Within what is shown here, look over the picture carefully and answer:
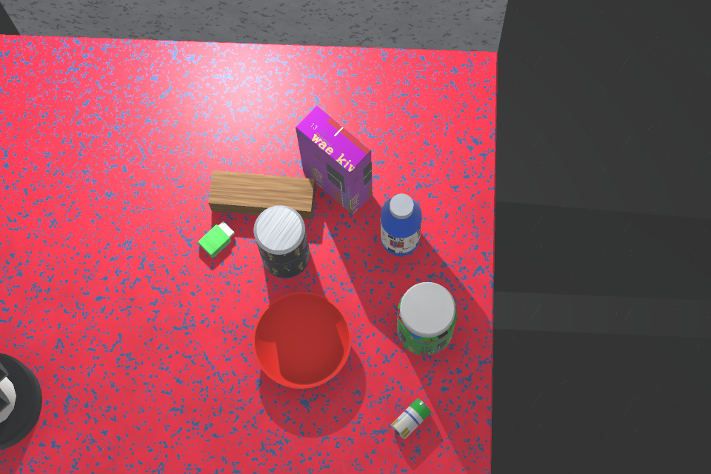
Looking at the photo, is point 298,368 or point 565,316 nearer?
point 298,368

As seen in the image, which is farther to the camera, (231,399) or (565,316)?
(565,316)

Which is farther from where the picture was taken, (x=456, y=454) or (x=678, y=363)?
(x=678, y=363)

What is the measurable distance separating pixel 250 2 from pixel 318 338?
20.16 inches

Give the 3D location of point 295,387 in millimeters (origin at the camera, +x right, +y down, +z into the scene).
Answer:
(-78, 195, 1597)

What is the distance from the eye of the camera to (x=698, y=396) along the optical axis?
2.494 meters

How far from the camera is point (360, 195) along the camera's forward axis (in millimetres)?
1660

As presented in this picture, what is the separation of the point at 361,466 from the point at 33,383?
1.448 feet

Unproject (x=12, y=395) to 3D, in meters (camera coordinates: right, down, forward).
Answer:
(-0.442, 0.204, 1.585)

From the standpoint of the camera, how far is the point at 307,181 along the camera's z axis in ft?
5.519

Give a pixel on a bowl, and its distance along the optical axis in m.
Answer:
[301,340], 1.647 m

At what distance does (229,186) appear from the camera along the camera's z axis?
1.682m

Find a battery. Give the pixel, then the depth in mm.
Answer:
[411, 418], 1591 mm

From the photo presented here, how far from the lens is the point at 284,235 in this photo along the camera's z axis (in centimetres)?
156.8

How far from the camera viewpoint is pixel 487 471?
159.4 cm

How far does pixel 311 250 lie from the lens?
168.9 centimetres

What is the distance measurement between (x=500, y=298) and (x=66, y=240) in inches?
44.03

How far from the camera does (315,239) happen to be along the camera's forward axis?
5.557 ft

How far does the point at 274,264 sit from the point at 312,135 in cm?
18.2
